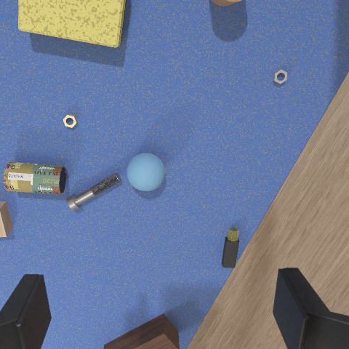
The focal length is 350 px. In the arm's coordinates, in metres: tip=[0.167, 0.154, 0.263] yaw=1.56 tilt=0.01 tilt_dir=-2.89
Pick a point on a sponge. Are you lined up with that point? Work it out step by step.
Sponge: pixel (75, 20)
Where the gripper would land: (157, 120)
Gap right in the image ~ -0.074 m
Gap up in the image ~ 0.103 m
Image right, in the arm's axes = (cos(yaw), sin(yaw)) = (cos(1.56), sin(1.56)) = (0.011, 1.000)
Image up, in the arm's axes = (-sin(yaw), cos(yaw)) = (-1.000, 0.011)
Move = gap right * image right + gap up * image up = -0.074 * (0.011, 1.000) + 0.103 * (-1.000, 0.011) = (-0.104, -0.073) m
Goal = tip + move = (0.167, 0.154) + (-0.104, -0.073) = (0.063, 0.081) m
Length of the move = sqrt((-0.104)**2 + (-0.073)**2) = 0.127 m
Lined up (within 0.02 m)? 0.127 >= 0.02, so no
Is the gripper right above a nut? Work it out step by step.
Nut: pixel (68, 123)
Where the gripper would land: (157, 120)
Gap right in the image ~ -0.099 m
Gap up in the image ~ -0.001 m
Image right, in the arm's axes = (cos(yaw), sin(yaw)) = (cos(1.56), sin(1.56)) = (0.011, 1.000)
Image up, in the arm's axes = (-sin(yaw), cos(yaw)) = (-1.000, 0.011)
Move = gap right * image right + gap up * image up = -0.099 * (0.011, 1.000) + (-0.001) * (-1.000, 0.011) = (0.000, -0.099) m
Goal = tip + move = (0.167, 0.154) + (0.000, -0.099) = (0.167, 0.055) m
Length of the move = sqrt(0.000**2 + (-0.099)**2) = 0.099 m
Lined up (within 0.02 m)? 0.099 >= 0.02, so no
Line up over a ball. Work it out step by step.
Ball: pixel (145, 171)
Where the gripper would land: (157, 120)
Gap right in the image ~ -0.014 m
Gap up in the image ~ -0.046 m
Image right, in the arm's axes = (cos(yaw), sin(yaw)) = (cos(1.56), sin(1.56)) = (0.011, 1.000)
Image up, in the arm's axes = (-sin(yaw), cos(yaw)) = (-1.000, 0.011)
Move = gap right * image right + gap up * image up = -0.014 * (0.011, 1.000) + (-0.046) * (-1.000, 0.011) = (0.046, -0.015) m
Goal = tip + move = (0.167, 0.154) + (0.046, -0.015) = (0.213, 0.139) m
Length of the move = sqrt(0.046**2 + (-0.015)**2) = 0.048 m
Lined up before moving (within 0.02 m)? 0.048 >= 0.02, so no
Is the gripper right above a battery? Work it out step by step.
Battery: pixel (35, 178)
Where the gripper would land: (157, 120)
Gap right in the image ~ -0.135 m
Gap up in the image ~ -0.053 m
Image right, in the arm's axes = (cos(yaw), sin(yaw)) = (cos(1.56), sin(1.56)) = (0.011, 1.000)
Image up, in the arm's axes = (-sin(yaw), cos(yaw)) = (-1.000, 0.011)
Move = gap right * image right + gap up * image up = -0.135 * (0.011, 1.000) + (-0.053) * (-1.000, 0.011) = (0.052, -0.136) m
Goal = tip + move = (0.167, 0.154) + (0.052, -0.136) = (0.219, 0.018) m
Length of the move = sqrt(0.052**2 + (-0.136)**2) = 0.146 m
Lined up (within 0.02 m)? 0.146 >= 0.02, so no
